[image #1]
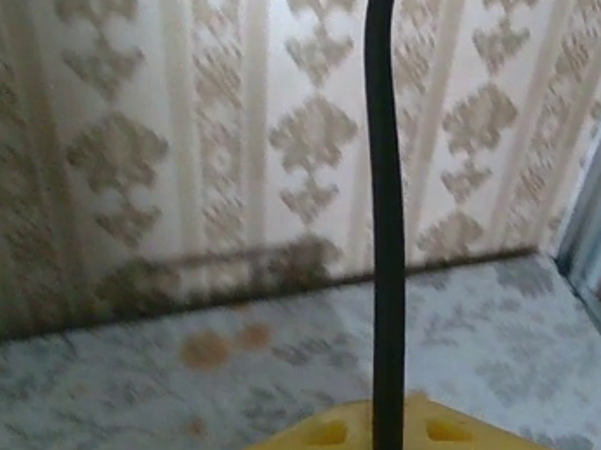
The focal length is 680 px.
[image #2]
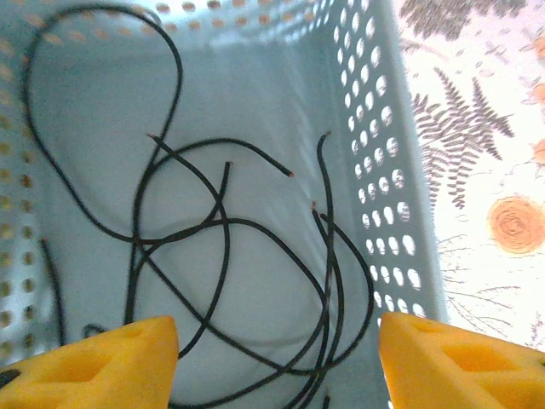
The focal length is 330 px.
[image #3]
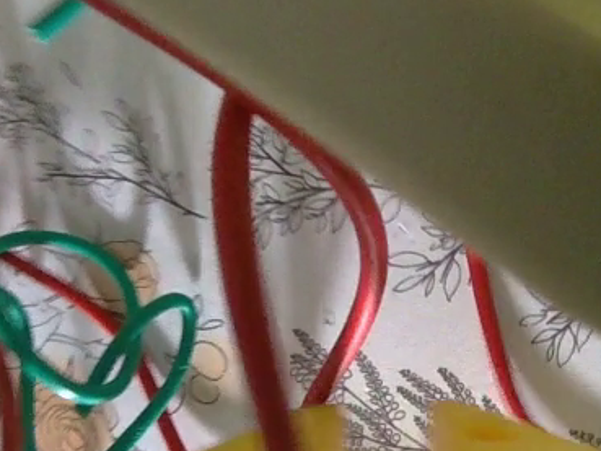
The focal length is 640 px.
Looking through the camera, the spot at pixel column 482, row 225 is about 4.0 inches away.
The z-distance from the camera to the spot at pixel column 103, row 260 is 5.4 inches.
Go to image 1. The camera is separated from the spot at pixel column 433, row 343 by 22.6 inches.
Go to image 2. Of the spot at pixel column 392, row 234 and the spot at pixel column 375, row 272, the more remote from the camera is the spot at pixel column 375, row 272.
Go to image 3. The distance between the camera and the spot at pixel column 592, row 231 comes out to 3.8 inches.
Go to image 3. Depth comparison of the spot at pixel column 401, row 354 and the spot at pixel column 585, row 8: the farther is the spot at pixel column 401, row 354.
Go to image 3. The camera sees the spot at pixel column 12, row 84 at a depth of 5.6 inches.
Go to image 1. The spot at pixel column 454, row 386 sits 21.4 inches from the camera.
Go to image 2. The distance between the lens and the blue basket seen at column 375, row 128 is 6.5 inches.
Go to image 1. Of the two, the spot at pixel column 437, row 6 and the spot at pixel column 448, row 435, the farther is the spot at pixel column 437, row 6.
